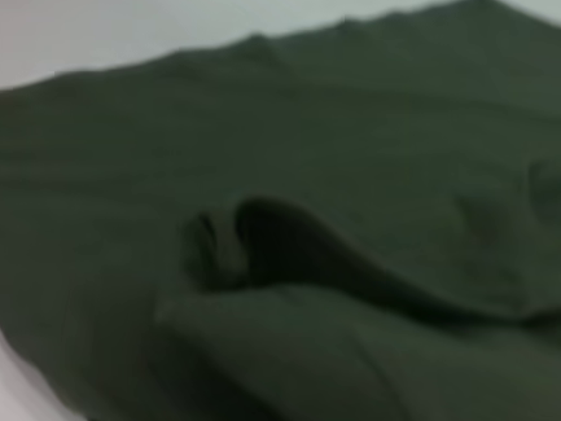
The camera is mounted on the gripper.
1. Pixel <137, 220> or pixel <95, 92>: which one is nearer the camera?
Should be pixel <137, 220>.
2. depth from camera for pixel <416, 276>
About 12.8 in from the camera.
3. Please tell me the depth of pixel <261, 279> as seen from the camera.
13.2 in, roughly.
4. How much extra distance from the camera does pixel <245, 156> have compared with pixel <152, 308>?
About 4.5 in further away.
5. please estimate depth for pixel <117, 270>
Pixel <117, 270> sits about 13.2 in away.
